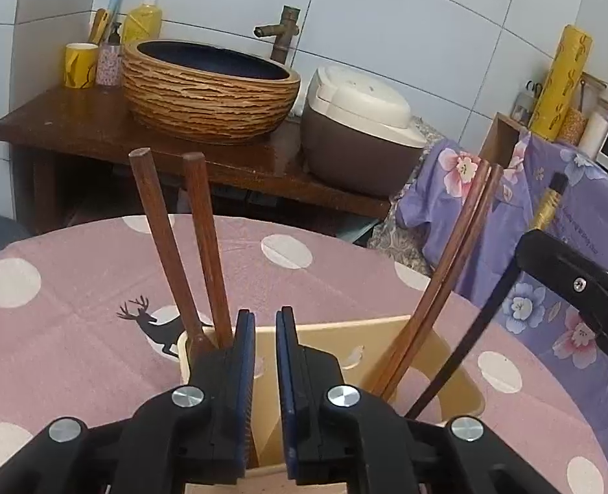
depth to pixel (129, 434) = 6.5 centimetres.
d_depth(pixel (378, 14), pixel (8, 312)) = 65.8 centimetres.
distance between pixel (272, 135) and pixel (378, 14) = 49.3 centimetres.
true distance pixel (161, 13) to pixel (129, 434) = 107.0 centimetres.
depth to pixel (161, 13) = 85.5 centimetres.
